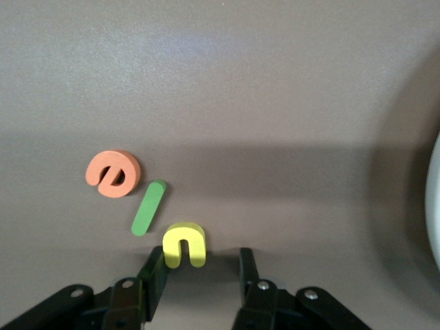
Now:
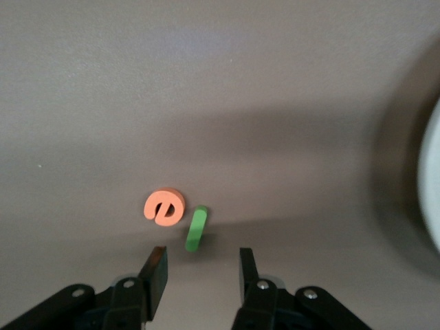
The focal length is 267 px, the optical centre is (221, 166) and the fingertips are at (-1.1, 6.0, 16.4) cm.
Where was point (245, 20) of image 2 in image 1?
out of view
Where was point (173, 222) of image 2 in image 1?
[121, 194]
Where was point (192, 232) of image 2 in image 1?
[142, 210]
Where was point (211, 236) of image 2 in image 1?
[165, 220]
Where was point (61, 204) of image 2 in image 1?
out of view
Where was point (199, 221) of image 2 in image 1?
[154, 197]
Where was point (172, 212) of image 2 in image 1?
[122, 181]
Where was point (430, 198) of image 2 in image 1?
out of view
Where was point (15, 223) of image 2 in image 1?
out of view
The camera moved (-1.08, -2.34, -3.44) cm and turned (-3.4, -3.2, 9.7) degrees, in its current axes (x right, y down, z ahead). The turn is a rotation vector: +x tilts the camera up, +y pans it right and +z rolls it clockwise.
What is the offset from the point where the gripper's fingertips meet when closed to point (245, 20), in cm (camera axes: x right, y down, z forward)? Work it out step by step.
Match in image 1: out of view, so can't triangulate
Depth by eye ≈ 15.5 cm
Right of the camera = (x - centre x) × depth / focal length = (245 - 221) × 15.5 / 267 = 1.4 cm
Down from the camera = (y - centre y) × depth / focal length = (20 - 166) × 15.5 / 267 = -8.5 cm
From the fingertips = (right, down, depth) - fingertips = (1.4, -8.5, 15.5) - (-1.1, 6.0, 16.4) = (2.5, -14.5, -0.9) cm
If I closed now, would that point be between the fingertips? no
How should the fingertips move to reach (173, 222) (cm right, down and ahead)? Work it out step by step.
Match in image 1: (121, 194)
Lens distortion: small
With the camera's turn undone = (121, 194) rotated by (3.4, 3.2, -9.7) degrees = (143, 193)
Shift in x = 143 - 173 = -30 px
Pixels from centre = 143 - 221 = -78 px
Depth = (focal length × move right - pixels from centre × move ahead) / shift = (267 × (-1.08) - (-78) × (-3.44)) / (-30) = (-288.36 - 268.32) / (-30) = -556.68 / (-30) = 18.6 cm
Right of the camera = (x - centre x) × depth / focal length = (173 - 221) × 18.6 / 267 = -3.3 cm
Down from the camera = (y - centre y) × depth / focal length = (222 - 166) × 18.6 / 267 = 3.9 cm
From the fingertips = (right, down, depth) - fingertips = (-3.3, 3.9, 18.6) - (-1.1, 6.0, 16.4) = (-2.2, -2.1, 2.2) cm
If I closed now, would that point be between the fingertips? no
